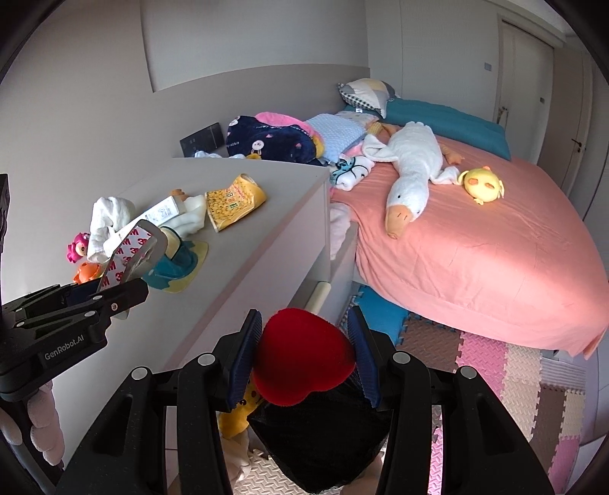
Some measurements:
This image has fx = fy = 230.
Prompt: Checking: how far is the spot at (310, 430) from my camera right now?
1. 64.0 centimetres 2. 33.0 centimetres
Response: 1

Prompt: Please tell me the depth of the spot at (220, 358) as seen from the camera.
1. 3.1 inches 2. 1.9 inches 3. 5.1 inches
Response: 1

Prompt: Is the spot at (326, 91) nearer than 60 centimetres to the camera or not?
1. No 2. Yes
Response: 1

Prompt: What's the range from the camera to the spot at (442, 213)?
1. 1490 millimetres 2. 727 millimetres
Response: 2

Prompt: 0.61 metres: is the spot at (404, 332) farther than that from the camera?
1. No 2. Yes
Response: 2

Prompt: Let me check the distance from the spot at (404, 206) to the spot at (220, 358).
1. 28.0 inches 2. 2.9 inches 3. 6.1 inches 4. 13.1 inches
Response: 1

